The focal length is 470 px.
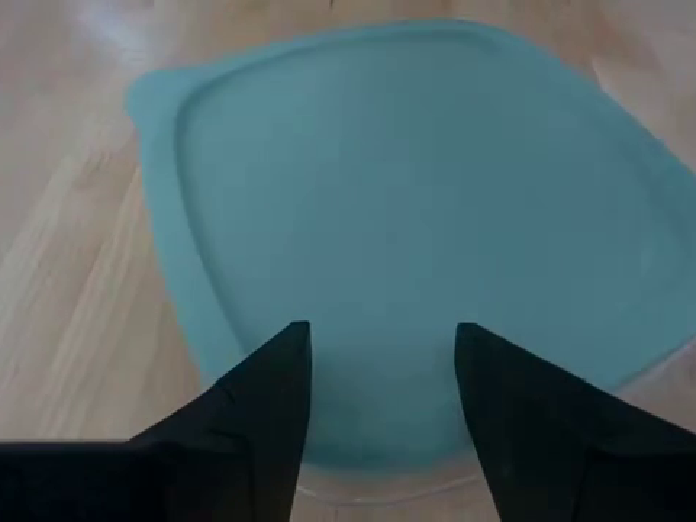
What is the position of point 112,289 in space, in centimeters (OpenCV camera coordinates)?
(-10.2, 1.2, 20.0)

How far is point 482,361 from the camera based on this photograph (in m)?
0.090

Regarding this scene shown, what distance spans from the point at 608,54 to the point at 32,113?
13.87 inches

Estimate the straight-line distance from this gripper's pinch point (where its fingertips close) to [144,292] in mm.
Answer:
132

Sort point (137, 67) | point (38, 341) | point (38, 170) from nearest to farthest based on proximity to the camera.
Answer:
point (38, 341)
point (38, 170)
point (137, 67)

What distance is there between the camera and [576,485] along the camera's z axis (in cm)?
6.2

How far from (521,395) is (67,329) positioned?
183mm

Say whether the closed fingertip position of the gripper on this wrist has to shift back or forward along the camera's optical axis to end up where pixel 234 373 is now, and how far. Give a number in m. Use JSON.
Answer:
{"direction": "back", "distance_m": 0.031}

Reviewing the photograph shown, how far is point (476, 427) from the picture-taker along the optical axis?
0.093 m

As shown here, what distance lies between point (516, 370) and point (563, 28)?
0.315 meters

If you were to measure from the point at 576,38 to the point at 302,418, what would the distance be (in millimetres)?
323

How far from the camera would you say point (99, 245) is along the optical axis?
213 mm

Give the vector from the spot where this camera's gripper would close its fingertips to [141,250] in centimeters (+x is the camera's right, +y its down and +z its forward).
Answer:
(-10.3, -2.5, 10.3)

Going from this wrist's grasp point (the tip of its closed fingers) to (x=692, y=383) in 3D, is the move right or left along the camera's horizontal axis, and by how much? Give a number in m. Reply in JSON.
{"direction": "right", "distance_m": 0.123}

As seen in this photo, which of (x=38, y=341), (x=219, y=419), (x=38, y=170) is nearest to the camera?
(x=219, y=419)

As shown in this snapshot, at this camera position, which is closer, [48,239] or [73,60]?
[48,239]

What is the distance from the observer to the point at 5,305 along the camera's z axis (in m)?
0.195

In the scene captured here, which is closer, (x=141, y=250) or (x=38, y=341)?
(x=38, y=341)

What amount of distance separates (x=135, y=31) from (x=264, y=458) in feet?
1.104

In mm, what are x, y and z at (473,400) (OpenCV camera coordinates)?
(25, 28, 94)

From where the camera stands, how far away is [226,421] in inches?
2.46

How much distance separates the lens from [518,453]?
7.7 cm

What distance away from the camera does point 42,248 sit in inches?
8.34

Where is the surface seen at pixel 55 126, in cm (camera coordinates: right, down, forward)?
(-16.4, -7.5, 25.9)

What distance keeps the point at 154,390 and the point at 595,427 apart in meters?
0.157

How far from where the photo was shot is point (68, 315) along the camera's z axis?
7.59 inches
